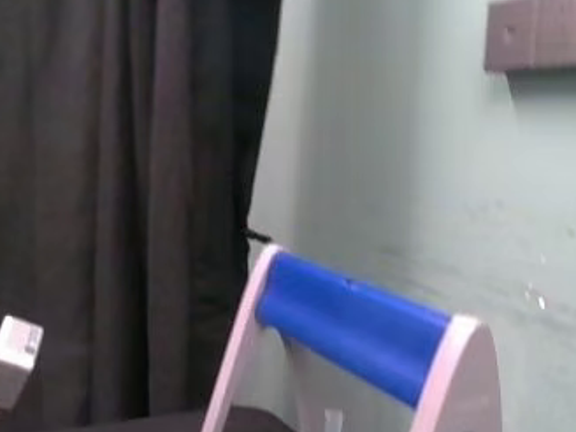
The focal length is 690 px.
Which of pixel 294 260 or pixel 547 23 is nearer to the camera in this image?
pixel 294 260

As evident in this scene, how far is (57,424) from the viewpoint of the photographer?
4.044 ft

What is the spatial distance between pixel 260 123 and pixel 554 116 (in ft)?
1.99

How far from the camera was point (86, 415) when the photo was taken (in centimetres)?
121.7

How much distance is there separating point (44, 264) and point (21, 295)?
8.7 centimetres

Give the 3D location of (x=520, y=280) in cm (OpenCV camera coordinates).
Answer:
(30.6, 8.4, 89.4)

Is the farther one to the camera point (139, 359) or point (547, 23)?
point (139, 359)

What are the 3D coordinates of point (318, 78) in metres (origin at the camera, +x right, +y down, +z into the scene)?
(0.060, -0.260, 1.352)

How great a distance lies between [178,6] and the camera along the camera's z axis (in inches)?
40.69

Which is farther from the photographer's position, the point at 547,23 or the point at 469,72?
the point at 469,72

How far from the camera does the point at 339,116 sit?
1287mm

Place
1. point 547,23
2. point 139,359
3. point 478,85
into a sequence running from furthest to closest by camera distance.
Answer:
point 139,359 → point 478,85 → point 547,23

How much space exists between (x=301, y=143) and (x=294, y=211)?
0.455 feet

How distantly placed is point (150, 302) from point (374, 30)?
22.95 inches

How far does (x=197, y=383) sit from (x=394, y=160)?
0.48 m

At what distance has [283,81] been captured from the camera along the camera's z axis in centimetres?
147.3

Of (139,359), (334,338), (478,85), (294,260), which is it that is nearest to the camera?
(334,338)

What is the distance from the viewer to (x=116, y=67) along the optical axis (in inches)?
44.83

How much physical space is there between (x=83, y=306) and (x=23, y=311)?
0.447ft

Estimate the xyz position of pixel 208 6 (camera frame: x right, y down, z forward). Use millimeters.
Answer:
(-116, -306, 1060)

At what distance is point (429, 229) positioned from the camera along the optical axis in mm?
1059

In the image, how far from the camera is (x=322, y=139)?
1.34 meters

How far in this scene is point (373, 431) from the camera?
3.776 ft
